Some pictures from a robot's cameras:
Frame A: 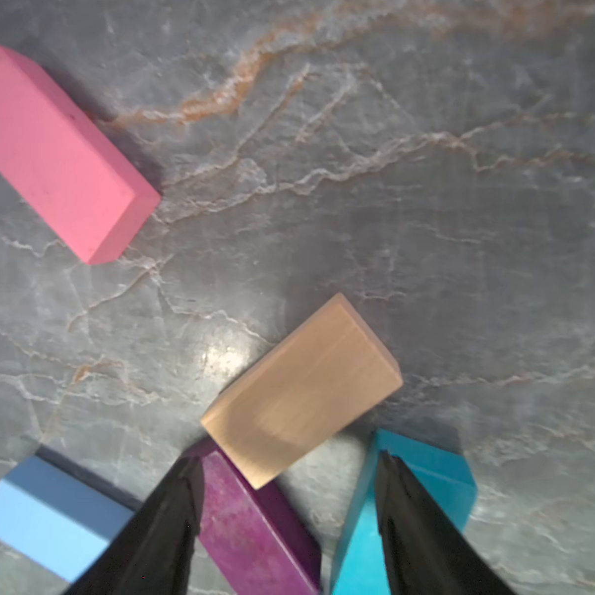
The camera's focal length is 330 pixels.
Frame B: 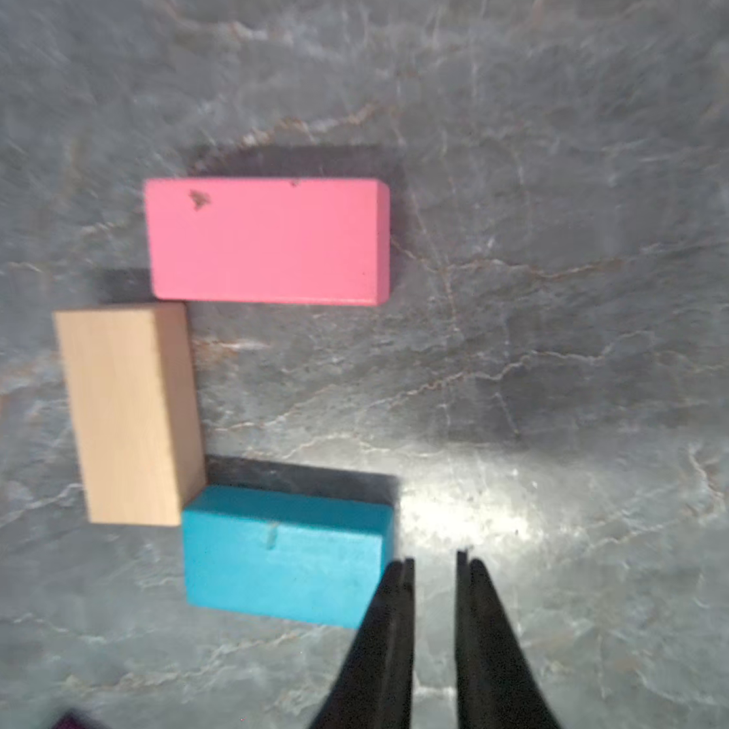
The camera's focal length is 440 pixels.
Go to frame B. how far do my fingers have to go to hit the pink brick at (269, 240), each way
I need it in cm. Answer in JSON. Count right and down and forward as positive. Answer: {"right_cm": -4.0, "down_cm": -6.0, "forward_cm": 4.6}
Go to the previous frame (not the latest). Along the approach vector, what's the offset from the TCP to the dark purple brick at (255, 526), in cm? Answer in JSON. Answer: {"estimate_cm": 0.5}
